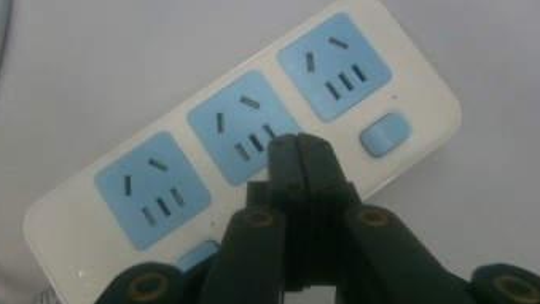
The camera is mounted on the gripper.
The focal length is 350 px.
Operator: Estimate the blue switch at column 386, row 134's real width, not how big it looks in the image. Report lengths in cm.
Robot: It measures about 1.1 cm.
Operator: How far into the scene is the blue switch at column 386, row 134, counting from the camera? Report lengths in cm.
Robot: It's 13.0 cm away.
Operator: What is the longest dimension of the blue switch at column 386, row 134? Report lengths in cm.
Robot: Approximately 1.8 cm.
